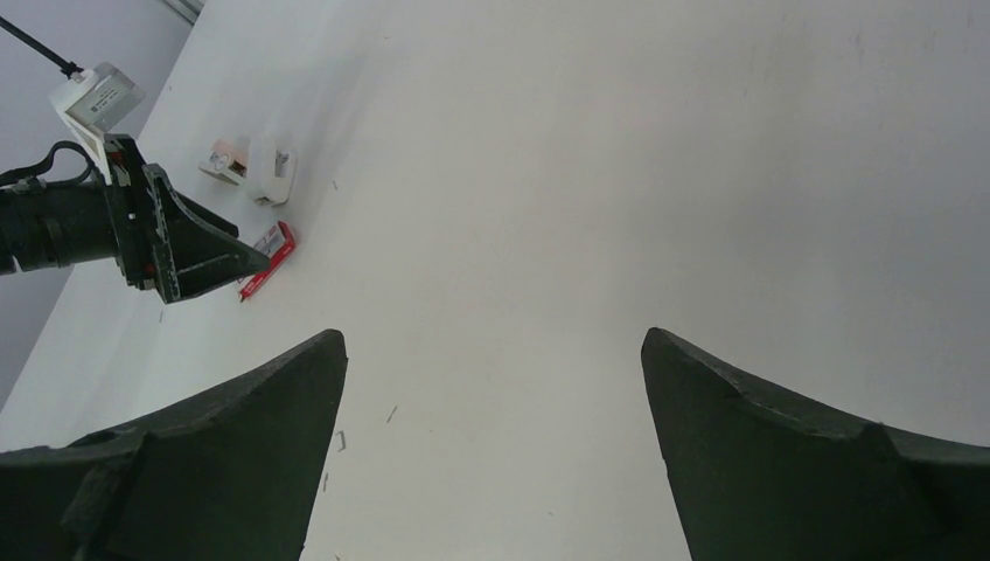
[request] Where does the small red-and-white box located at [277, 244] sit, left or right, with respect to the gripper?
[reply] Left
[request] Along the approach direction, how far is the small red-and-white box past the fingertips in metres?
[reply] Approximately 0.233 meters
